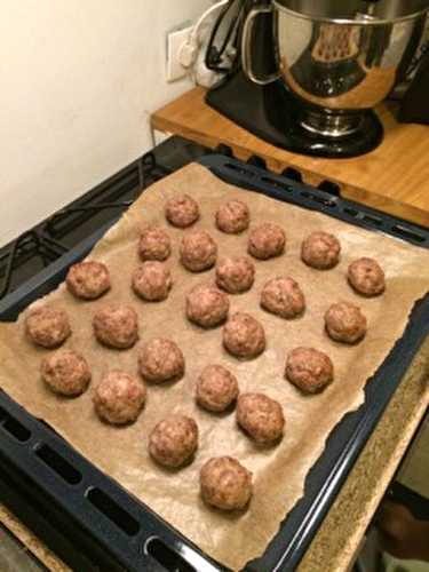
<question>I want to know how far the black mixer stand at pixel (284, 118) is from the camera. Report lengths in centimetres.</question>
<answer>140 cm</answer>
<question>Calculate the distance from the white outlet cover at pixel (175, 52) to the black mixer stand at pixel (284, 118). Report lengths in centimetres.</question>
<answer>21 cm</answer>
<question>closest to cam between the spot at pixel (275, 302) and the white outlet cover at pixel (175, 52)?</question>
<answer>the spot at pixel (275, 302)</answer>
